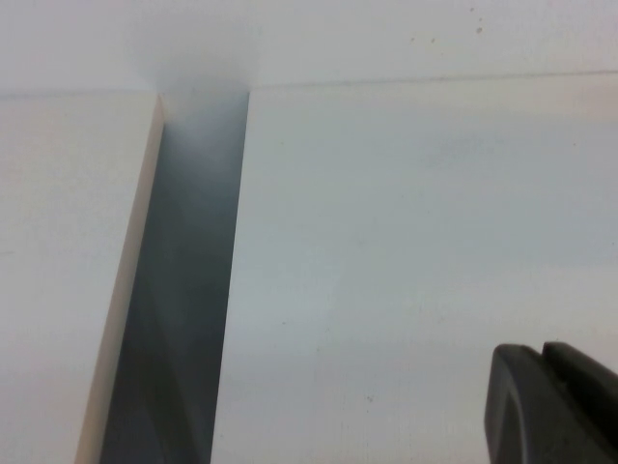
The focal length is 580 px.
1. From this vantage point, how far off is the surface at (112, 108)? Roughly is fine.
0.55 m
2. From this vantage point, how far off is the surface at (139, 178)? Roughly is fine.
0.46 m
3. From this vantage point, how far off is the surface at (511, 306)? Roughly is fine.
0.33 m
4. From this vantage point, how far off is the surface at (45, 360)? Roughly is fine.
0.33 m
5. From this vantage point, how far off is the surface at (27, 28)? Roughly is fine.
0.55 m
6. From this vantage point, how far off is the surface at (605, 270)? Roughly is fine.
0.35 m
